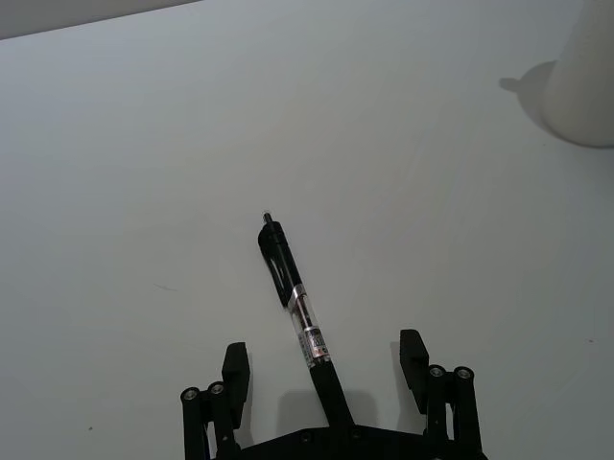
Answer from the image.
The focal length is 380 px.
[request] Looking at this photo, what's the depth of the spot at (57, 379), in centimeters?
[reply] 18.6 cm or so.
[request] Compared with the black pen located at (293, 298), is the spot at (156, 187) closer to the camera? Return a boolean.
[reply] false
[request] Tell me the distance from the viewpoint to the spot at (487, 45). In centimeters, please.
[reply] About 31.0 cm from the camera.
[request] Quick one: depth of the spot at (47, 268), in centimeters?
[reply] Estimated at 21.2 cm.
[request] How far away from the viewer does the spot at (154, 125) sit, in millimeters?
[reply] 267 mm, roughly.
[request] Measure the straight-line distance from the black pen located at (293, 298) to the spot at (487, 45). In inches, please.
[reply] About 10.6 in.
